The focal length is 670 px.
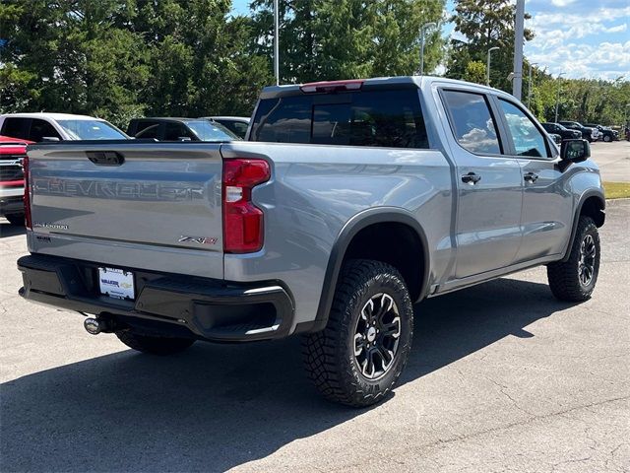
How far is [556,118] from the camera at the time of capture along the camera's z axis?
78.3 m

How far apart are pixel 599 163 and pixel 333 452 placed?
2955 centimetres

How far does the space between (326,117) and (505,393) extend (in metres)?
2.34

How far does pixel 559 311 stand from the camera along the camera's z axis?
623cm

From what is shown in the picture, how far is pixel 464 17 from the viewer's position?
7669cm

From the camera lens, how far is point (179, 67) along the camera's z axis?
3069cm

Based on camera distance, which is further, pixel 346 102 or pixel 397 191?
pixel 346 102

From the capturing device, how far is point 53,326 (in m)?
5.70

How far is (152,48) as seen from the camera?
1208 inches

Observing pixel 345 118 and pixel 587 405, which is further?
pixel 345 118

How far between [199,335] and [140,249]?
2.01 feet

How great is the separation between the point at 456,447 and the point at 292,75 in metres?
37.7

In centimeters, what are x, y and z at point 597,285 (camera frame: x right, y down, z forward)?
(305, 53, 727)

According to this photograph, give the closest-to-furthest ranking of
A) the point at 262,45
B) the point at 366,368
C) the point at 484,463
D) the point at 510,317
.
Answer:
the point at 484,463
the point at 366,368
the point at 510,317
the point at 262,45

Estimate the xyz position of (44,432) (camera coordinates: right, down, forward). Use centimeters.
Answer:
(-148, 107, 369)

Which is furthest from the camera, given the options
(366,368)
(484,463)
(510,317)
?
(510,317)

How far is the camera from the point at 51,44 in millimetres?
23828

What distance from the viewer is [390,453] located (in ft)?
11.3

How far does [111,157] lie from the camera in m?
3.65

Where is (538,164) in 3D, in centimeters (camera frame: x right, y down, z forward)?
(189, -61, 566)

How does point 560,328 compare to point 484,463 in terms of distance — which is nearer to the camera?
point 484,463

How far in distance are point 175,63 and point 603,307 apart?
27.2 m

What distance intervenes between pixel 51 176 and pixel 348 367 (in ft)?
6.85
